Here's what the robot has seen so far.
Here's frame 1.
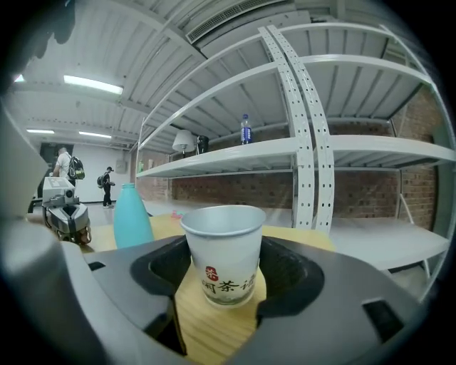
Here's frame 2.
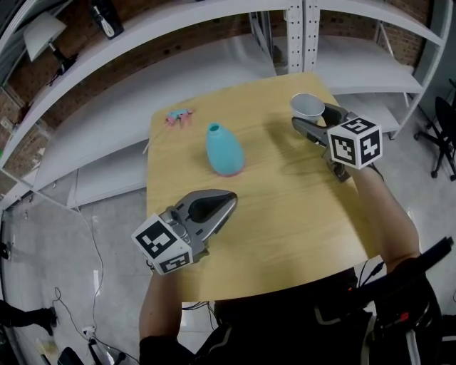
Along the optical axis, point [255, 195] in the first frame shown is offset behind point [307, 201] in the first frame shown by 75 cm.
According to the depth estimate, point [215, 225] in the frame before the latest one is 10 cm from the camera.
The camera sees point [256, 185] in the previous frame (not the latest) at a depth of 103 cm.
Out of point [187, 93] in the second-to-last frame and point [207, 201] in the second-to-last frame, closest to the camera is point [187, 93] in the second-to-last frame.
